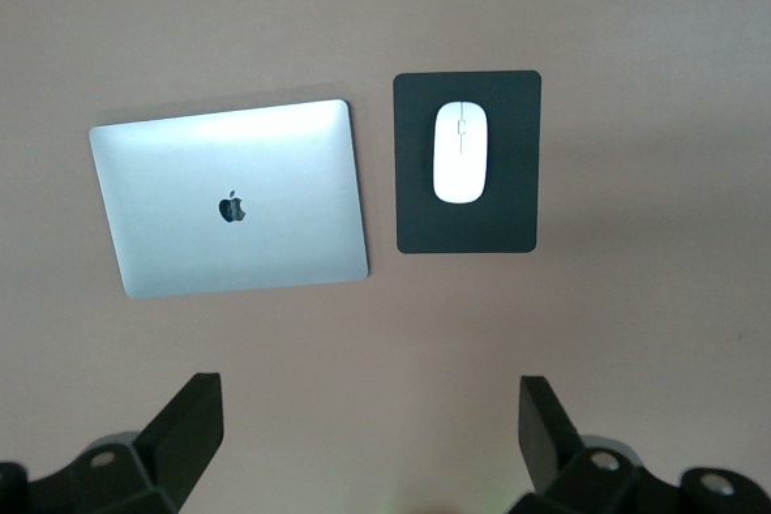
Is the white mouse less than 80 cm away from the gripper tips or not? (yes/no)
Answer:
Yes.
